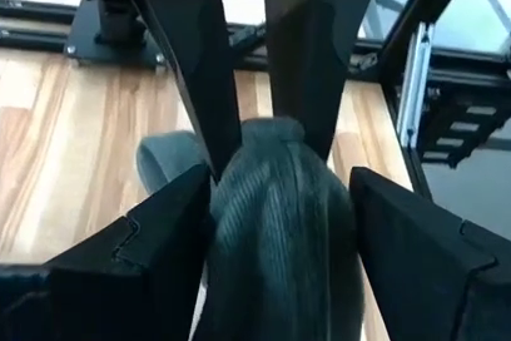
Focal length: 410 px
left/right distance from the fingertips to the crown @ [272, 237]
0.4 centimeters to the left

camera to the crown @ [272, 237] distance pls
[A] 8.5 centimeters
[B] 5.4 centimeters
[A] 8.5 centimeters

